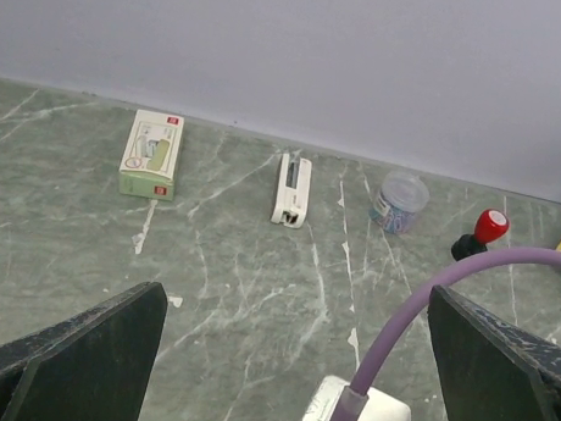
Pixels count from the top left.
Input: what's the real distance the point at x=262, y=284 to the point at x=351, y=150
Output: 0.297 metres.
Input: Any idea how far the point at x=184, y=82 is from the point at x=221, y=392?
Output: 0.399 metres.
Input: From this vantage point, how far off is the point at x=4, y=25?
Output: 0.584 metres.
